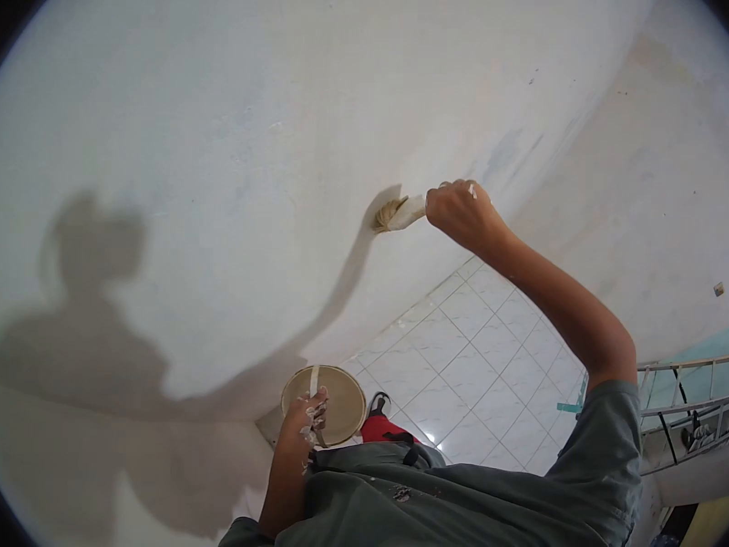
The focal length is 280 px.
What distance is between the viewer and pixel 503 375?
5.133 feet

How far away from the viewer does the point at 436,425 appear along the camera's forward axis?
1360mm

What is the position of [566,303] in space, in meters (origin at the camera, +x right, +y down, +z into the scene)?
(0.241, 0.035, 0.271)

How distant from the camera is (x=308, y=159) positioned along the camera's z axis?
249mm

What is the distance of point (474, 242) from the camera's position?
319 millimetres

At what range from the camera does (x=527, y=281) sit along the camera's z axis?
11.41 inches

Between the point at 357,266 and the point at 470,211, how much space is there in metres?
0.296

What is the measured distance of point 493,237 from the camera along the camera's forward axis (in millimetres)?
299

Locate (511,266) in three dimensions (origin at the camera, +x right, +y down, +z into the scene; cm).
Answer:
(17.1, -0.9, 29.4)

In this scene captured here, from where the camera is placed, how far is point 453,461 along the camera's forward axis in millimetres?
1308

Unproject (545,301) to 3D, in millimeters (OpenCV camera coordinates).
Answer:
(216, 33, 283)

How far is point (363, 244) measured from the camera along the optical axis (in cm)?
49.0

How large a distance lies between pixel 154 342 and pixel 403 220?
1.237 feet

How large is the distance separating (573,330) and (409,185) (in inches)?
12.90

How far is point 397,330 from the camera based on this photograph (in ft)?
5.259
